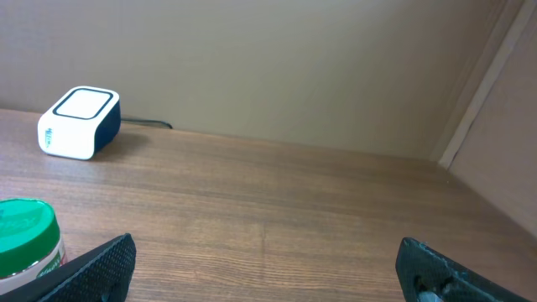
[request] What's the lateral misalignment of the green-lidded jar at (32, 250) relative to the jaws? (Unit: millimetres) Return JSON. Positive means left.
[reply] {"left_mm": 176}
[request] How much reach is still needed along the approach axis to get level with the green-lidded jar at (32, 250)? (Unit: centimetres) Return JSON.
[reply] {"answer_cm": 8.0}
